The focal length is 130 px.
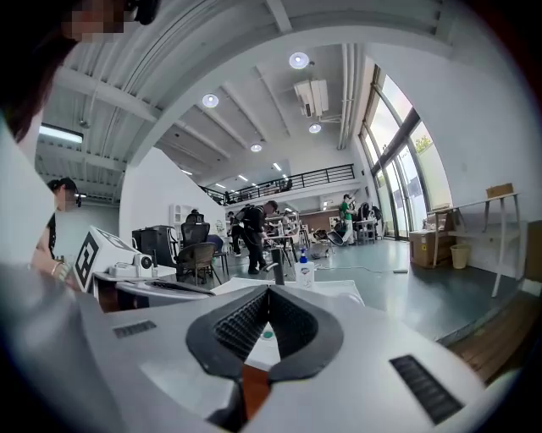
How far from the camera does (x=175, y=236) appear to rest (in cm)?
238.5

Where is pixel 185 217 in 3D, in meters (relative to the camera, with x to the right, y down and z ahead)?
(-2.691, -0.138, 3.593)

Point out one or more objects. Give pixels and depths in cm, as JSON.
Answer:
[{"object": "faucet", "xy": [278, 269], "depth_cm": 50.4}]

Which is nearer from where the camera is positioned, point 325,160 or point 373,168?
point 373,168

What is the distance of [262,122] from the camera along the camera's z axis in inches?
193.65

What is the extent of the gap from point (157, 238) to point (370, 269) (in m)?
3.645

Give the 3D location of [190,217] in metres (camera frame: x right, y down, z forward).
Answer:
(-1.254, -0.068, 1.804)

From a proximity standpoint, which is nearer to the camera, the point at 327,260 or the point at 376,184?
the point at 327,260

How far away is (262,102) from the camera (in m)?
3.897

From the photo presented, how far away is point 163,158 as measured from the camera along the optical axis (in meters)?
2.998

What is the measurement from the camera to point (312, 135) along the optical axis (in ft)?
18.468

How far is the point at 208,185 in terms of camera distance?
7727mm

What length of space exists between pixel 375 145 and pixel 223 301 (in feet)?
17.552

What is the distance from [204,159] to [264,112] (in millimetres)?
4297

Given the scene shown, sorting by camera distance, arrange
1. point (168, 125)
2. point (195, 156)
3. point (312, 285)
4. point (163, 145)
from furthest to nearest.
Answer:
point (195, 156)
point (163, 145)
point (168, 125)
point (312, 285)

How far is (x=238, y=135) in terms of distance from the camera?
5452 millimetres

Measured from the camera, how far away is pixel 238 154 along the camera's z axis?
269.72 inches

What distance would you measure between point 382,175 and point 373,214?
1.347 metres
